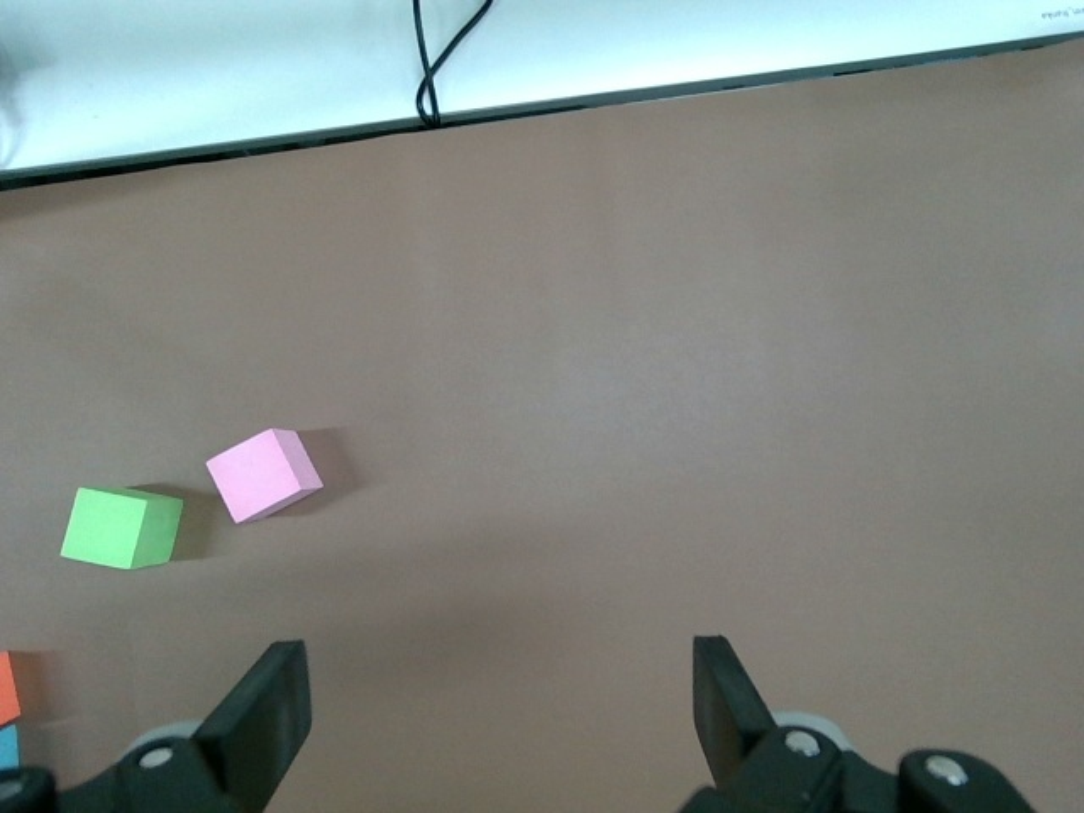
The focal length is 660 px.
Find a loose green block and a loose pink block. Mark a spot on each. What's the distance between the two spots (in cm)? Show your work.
Loose green block: at (122, 527), depth ≈ 54.7 cm
Loose pink block: at (263, 476), depth ≈ 55.0 cm
Difference across the image ≈ 12.5 cm
Depth difference = 55.0 − 54.7 = 0.3 cm
Total distance = √(difference across the image² + depth difference²) = √(12.5² + 0.3²) = 12.5 cm
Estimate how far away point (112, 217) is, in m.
0.629
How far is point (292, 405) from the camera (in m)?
0.615
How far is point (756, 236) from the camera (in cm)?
62.8
